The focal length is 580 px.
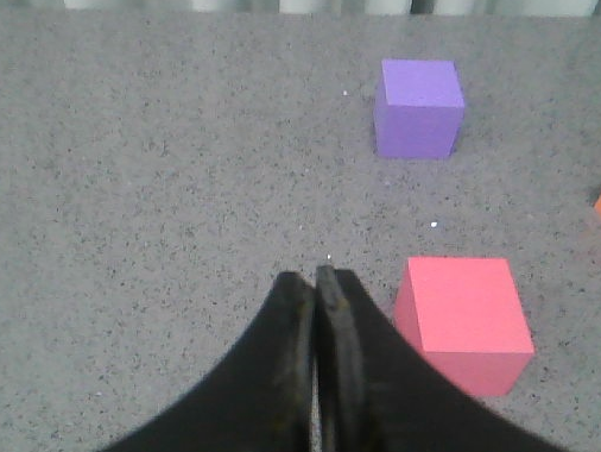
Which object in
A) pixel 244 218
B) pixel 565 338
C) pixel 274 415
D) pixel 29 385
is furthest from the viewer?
pixel 244 218

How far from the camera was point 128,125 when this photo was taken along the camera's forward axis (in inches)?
20.02

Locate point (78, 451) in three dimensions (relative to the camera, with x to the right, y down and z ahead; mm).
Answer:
(-123, 125, 343)

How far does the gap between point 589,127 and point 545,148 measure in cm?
5.5

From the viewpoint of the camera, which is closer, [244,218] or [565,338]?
[565,338]

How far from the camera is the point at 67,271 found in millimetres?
415

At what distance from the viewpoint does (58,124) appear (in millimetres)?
507

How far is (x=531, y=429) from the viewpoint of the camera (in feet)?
1.166

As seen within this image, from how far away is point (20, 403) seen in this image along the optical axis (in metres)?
0.358

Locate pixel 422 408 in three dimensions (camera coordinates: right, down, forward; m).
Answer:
(0.014, 0.021, 0.068)

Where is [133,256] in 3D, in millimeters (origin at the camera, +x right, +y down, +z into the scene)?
(-119, 21, 424)

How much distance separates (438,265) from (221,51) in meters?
0.346

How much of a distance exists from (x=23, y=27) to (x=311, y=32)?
29.9 cm

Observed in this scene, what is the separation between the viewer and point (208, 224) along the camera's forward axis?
44.3 centimetres

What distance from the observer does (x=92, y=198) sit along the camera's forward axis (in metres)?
0.457

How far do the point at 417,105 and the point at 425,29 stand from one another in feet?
0.706

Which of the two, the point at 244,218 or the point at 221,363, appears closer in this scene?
the point at 221,363

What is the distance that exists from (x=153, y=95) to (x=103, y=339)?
0.244m

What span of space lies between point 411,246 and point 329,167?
10.0 centimetres

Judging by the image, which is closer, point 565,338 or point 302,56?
point 565,338

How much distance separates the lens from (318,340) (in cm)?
11.0

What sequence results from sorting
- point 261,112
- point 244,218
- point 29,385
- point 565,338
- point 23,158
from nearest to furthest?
point 29,385 < point 565,338 < point 244,218 < point 23,158 < point 261,112

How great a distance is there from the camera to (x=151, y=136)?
1.646ft
